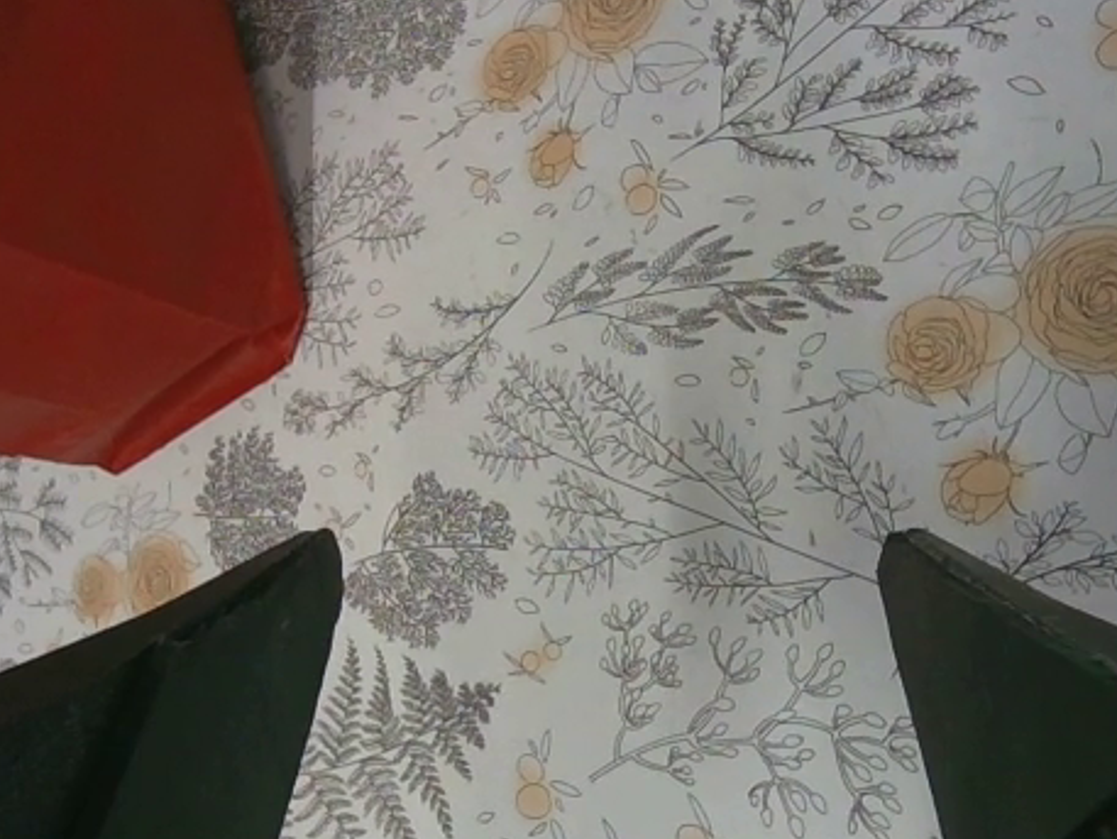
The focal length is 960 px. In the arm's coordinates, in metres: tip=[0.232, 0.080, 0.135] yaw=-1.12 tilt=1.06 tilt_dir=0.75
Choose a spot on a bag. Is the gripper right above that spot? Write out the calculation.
Bag: pixel (59, 262)
Where the gripper would land: (838, 547)
Error right in the picture ≈ -0.201 m
Error up in the picture ≈ 0.084 m
Picture right, in the arm's axes = (cos(yaw), sin(yaw)) = (cos(-1.12), sin(-1.12)) = (0.436, -0.900)
Picture up, in the arm's axes = (-sin(yaw), cos(yaw)) = (0.900, 0.436)
Move = error right × picture right + error up × picture up = -0.201 × (0.436, -0.900) + 0.084 × (0.900, 0.436) = (-0.012, 0.218) m
New position = tip + move = (0.232, 0.080) + (-0.012, 0.218) = (0.220, 0.298) m
Distance to move = √((-0.012)² + 0.218²) = 0.218 m
Lined up (within 0.02 m)? 0.218 ≥ 0.02, so no
